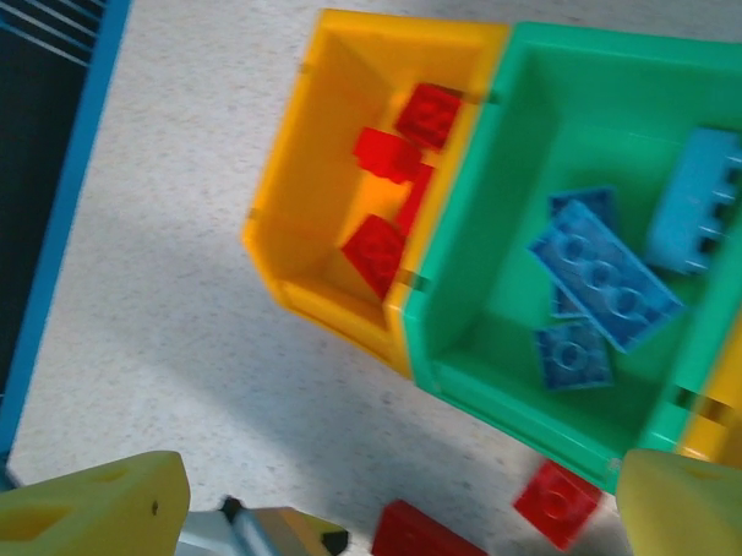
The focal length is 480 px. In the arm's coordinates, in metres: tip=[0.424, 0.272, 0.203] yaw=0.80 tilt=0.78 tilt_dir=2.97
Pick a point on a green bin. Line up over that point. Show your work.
Green bin: pixel (576, 71)
Spot straight below the gripper: (556, 414)
Gap right in the picture ~ 0.023 m
Gap up in the picture ~ 0.150 m
Picture right, in the arm's axes = (cos(yaw), sin(yaw)) = (cos(0.80), sin(0.80)) = (0.697, 0.717)
Picture up, in the arm's axes = (-sin(yaw), cos(yaw)) = (-0.717, 0.697)
Move = gap right * picture right + gap up * picture up = 0.023 * (0.697, 0.717) + 0.150 * (-0.717, 0.697) = (-0.092, 0.121) m
Goal = tip + move = (0.424, 0.272) + (-0.092, 0.121) = (0.332, 0.393) m
Distance to move = sqrt((-0.092)**2 + 0.121**2) = 0.152 m
Already lined up (within 0.02 m)? 0.152 >= 0.02, so no
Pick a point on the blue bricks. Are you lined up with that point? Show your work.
Blue bricks: pixel (603, 273)
Spot straight below the gripper: (556, 414)
Gap right in the picture ~ 0.025 m
Gap up in the picture ~ 0.063 m
Picture right, in the arm's axes = (cos(yaw), sin(yaw)) = (cos(0.80), sin(0.80)) = (0.697, 0.717)
Picture up, in the arm's axes = (-sin(yaw), cos(yaw)) = (-0.717, 0.697)
Move = gap right * picture right + gap up * picture up = 0.025 * (0.697, 0.717) + 0.063 * (-0.717, 0.697) = (-0.028, 0.062) m
Goal = tip + move = (0.424, 0.272) + (-0.028, 0.062) = (0.396, 0.334) m
Distance to move = sqrt((-0.028)**2 + 0.062**2) = 0.068 m
Lined up (within 0.02 m)? 0.068 >= 0.02, so no
